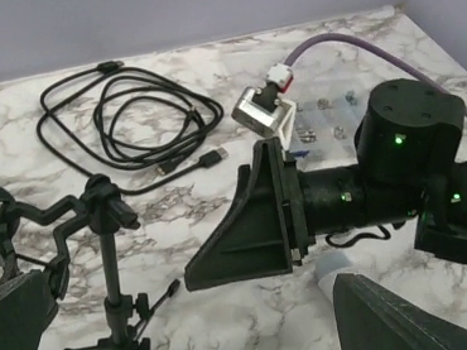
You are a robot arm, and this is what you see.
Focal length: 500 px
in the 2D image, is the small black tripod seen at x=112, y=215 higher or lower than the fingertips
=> higher
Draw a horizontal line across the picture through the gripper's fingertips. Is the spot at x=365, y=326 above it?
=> no
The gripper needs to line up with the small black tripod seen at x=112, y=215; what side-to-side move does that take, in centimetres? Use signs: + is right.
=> -5.1
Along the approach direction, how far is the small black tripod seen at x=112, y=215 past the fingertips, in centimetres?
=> 10.2
